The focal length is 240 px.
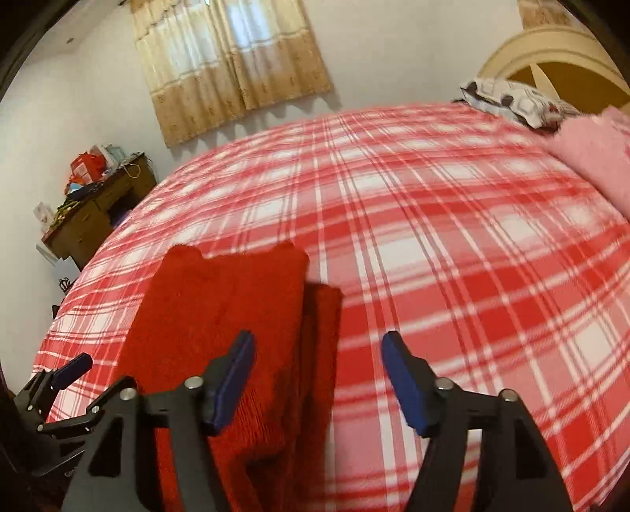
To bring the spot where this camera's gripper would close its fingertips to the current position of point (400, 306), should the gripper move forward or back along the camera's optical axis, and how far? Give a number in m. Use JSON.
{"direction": "forward", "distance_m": 0.061}

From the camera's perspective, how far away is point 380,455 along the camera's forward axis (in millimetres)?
115

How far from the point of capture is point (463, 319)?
0.164 meters

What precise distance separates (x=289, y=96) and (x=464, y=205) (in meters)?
1.754

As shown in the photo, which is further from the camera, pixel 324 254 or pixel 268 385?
pixel 324 254

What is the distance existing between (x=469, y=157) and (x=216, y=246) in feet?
1.553

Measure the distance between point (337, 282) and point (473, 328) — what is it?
12.9 cm

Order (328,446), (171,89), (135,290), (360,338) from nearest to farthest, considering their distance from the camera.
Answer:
(328,446)
(360,338)
(135,290)
(171,89)

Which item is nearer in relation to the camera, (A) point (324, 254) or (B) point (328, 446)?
(B) point (328, 446)

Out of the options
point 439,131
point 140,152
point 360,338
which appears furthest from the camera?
point 140,152

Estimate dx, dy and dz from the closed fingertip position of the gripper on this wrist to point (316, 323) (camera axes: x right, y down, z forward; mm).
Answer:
(-2, 5, 64)

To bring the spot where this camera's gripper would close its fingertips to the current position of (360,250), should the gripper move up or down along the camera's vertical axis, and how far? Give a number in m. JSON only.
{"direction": "up", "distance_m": 0.059}

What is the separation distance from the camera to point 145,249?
40.5 centimetres

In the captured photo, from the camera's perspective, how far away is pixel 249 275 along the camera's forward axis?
21.9cm

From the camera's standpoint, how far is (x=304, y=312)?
20.2cm

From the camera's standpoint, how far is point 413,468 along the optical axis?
10.1 cm

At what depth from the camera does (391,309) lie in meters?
0.191

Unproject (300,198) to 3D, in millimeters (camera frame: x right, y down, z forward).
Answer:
(-27, -114, 363)

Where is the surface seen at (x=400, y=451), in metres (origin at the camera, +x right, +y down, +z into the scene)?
(0.051, 0.111, 0.112)

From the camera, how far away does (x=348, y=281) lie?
224 mm

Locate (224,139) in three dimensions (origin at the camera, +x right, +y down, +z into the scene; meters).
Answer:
(-0.785, -1.114, 1.712)

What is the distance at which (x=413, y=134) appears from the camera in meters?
0.502

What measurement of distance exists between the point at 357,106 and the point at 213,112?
1144 mm

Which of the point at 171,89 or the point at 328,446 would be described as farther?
the point at 171,89

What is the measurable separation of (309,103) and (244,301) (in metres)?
1.892

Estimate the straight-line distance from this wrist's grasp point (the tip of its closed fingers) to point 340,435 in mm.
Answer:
71

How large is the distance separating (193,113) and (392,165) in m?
1.915
